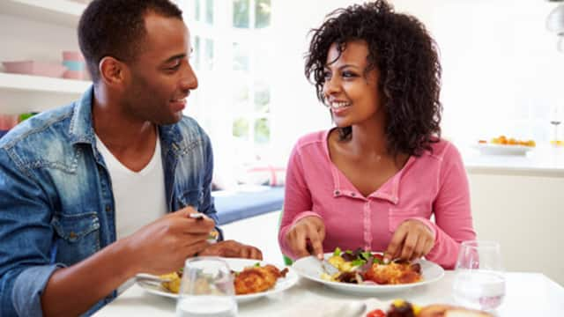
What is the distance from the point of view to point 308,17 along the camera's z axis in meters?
5.30

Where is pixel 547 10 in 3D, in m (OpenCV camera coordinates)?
(2.41, -1.35, 5.47)

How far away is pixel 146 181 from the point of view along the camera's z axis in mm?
1661

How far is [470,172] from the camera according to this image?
3.34 meters

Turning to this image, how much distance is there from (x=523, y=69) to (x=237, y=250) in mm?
4927

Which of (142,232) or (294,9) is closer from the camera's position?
(142,232)

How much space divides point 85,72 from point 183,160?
1554 mm

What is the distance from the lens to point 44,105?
3.01m

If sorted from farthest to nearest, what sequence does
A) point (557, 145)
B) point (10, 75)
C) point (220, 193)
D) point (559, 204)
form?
1. point (557, 145)
2. point (220, 193)
3. point (559, 204)
4. point (10, 75)

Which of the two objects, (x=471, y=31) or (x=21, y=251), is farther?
(x=471, y=31)

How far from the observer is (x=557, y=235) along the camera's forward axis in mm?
3264

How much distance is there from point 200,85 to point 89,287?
141 inches

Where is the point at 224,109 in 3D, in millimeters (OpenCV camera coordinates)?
(-472, -400, 4934)

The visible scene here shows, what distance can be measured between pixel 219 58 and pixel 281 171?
1.05 meters

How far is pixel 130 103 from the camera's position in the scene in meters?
1.62

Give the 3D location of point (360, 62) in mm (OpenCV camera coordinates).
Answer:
(230, -279, 1757)

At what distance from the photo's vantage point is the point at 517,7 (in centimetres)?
549

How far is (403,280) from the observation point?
47.5 inches

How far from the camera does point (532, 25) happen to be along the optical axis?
5.56 m

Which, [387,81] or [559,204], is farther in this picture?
[559,204]

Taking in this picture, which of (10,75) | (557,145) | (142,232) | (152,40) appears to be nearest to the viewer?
(142,232)

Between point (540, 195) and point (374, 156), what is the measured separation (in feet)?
6.10

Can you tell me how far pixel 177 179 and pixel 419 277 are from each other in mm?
772
